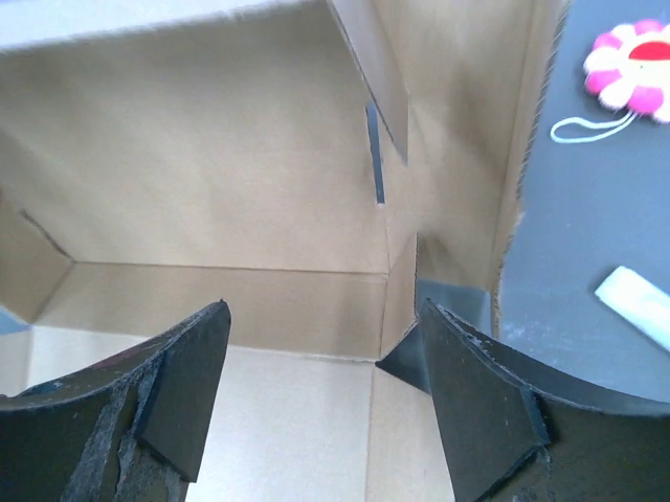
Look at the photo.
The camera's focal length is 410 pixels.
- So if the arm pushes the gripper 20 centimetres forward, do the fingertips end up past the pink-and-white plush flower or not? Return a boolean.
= true
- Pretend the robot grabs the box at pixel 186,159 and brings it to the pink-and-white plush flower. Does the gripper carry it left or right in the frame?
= right
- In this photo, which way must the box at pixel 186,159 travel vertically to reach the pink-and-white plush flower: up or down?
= up
